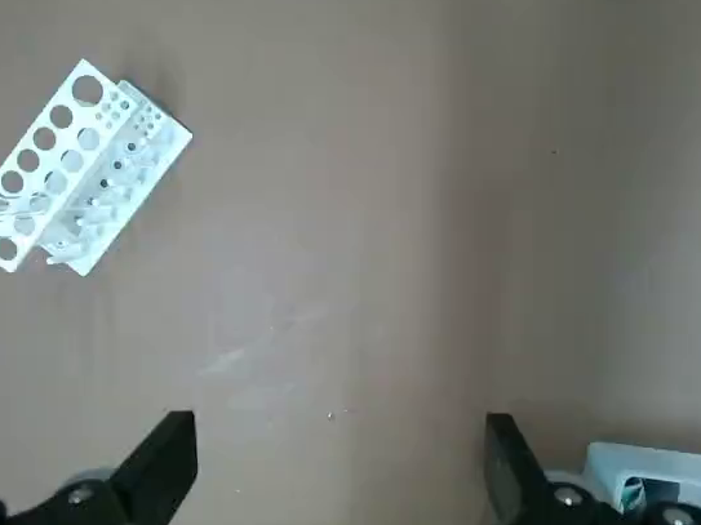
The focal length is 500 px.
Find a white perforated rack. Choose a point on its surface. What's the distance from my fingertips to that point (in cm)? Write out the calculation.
Where the fingertips would meet: at (343, 421), depth ≈ 15.6 cm
White perforated rack: at (100, 147), depth ≈ 49.5 cm
Forward = object depth - fingertip depth = 49.5 - 15.6 = 33.9 cm
Right of the fingertips ≈ -26.1 cm
Down from the fingertips ≈ -16.1 cm
Total distance = √(forward² + right² + down²) = √(33.9² + (-26.1)² + (-16.1)²) = 45.7 cm
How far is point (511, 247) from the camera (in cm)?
61.0
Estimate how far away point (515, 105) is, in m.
0.588
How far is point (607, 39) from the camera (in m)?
0.579
